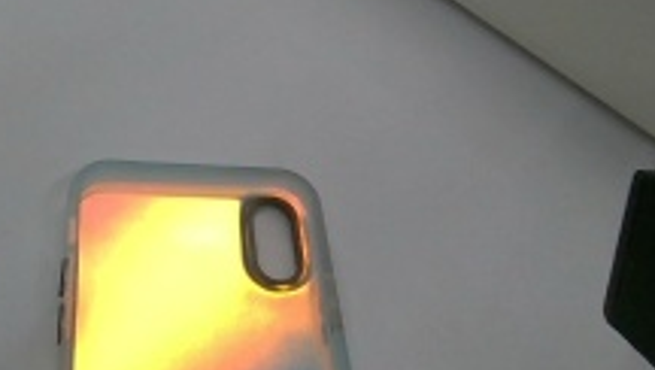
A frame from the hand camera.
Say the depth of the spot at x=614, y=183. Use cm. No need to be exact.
The spot at x=614, y=183 sits about 27 cm away.
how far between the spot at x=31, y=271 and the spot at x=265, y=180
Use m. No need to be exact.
Close to 0.08 m.
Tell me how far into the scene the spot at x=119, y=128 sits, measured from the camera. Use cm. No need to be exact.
That's 20 cm.
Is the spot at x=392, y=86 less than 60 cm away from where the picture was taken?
Yep
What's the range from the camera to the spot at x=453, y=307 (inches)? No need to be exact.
Roughly 8 in from the viewpoint.
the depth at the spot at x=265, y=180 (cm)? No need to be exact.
Looks like 21 cm.
